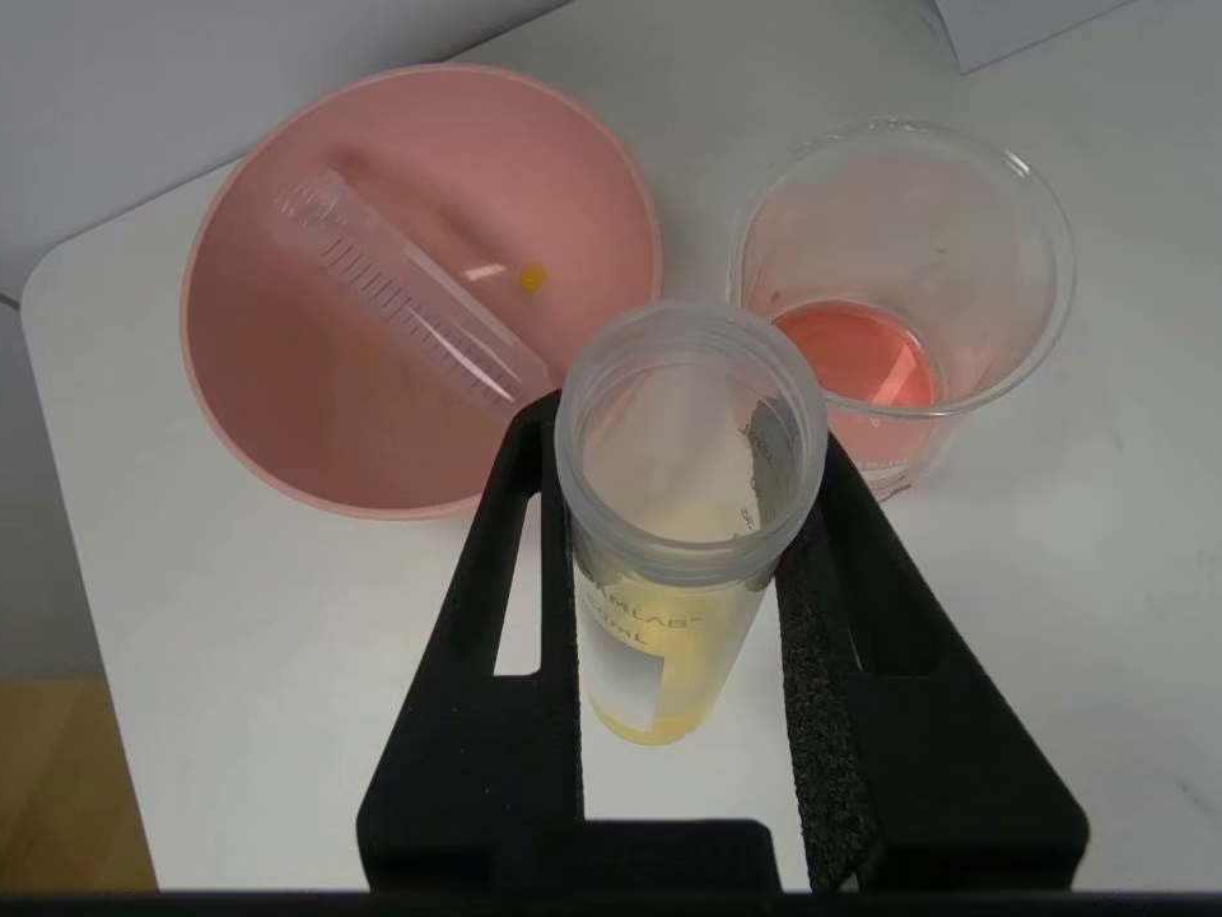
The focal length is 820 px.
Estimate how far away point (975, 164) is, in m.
0.203
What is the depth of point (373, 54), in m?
0.340
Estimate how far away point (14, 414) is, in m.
0.449
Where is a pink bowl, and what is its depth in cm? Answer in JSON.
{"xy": [481, 161], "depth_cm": 29.4}
